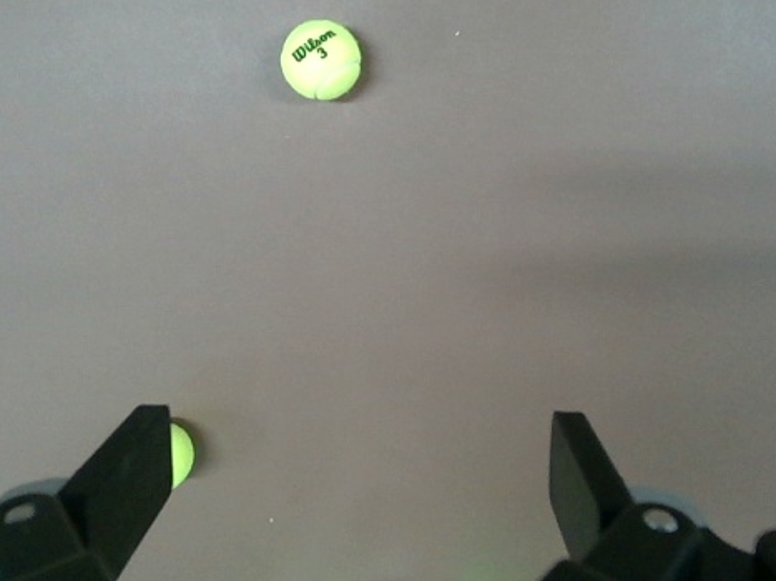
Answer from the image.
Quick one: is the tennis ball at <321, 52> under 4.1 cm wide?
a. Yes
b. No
b
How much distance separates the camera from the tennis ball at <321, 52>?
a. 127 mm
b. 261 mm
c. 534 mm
c
